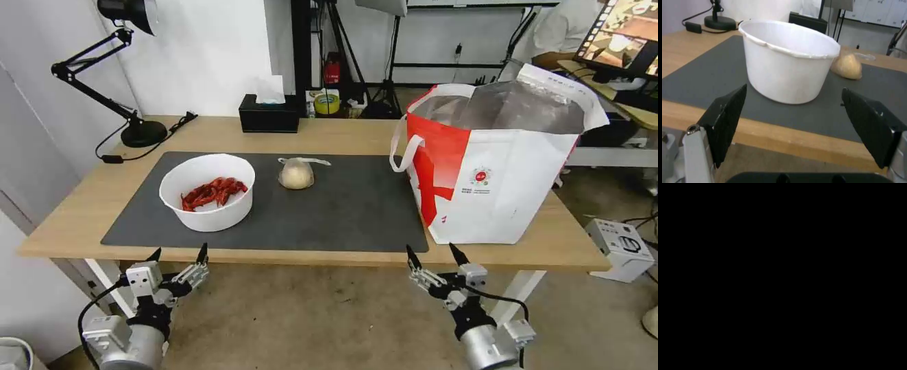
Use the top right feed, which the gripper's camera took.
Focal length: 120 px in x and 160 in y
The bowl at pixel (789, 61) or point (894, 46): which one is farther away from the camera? Point (894, 46).
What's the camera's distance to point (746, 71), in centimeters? 33.3 cm.
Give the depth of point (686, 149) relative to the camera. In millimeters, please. 64 mm.
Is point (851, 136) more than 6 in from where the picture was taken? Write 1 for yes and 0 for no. 1
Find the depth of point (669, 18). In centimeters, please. 75.0 cm.
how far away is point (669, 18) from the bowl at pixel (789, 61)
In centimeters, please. 95.1 cm.
